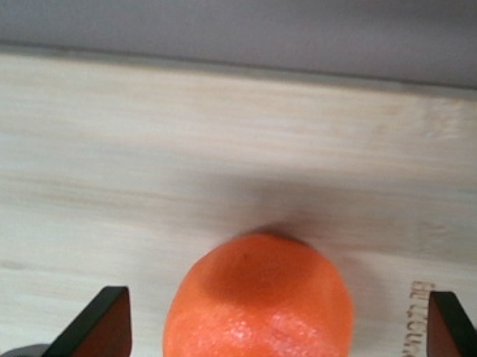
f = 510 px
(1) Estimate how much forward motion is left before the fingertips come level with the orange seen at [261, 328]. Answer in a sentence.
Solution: The forward offset of the orange seen at [261, 328] from the gripper's fingertips along the gripper's axis is 0.3 in.
